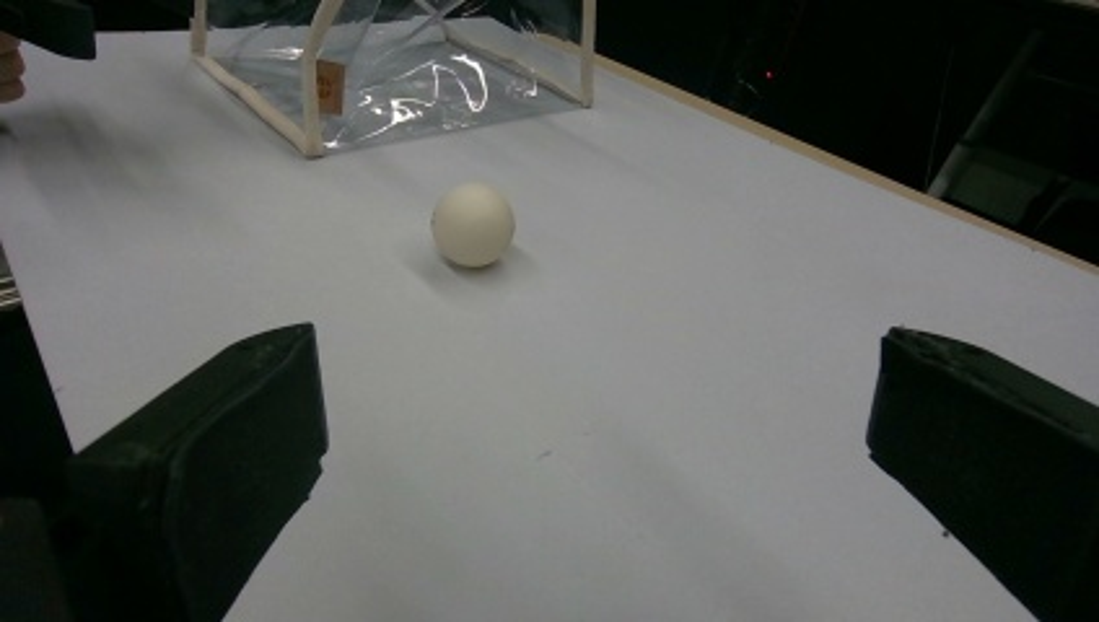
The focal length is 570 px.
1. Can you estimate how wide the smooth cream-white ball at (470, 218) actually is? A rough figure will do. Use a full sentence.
A gripper closing on the smooth cream-white ball at (470, 218) needs an opening of about 4 cm.
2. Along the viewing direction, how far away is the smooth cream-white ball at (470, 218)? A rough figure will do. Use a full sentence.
The smooth cream-white ball at (470, 218) sits 26 cm from the camera.
